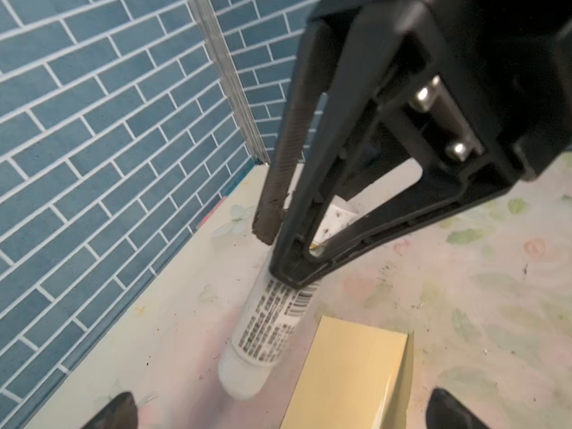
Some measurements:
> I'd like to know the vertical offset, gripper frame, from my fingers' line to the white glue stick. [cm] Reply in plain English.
Shift 0.7 centimeters up to line up.
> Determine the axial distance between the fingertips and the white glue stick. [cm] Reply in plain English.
Approx. 3.2 centimeters.
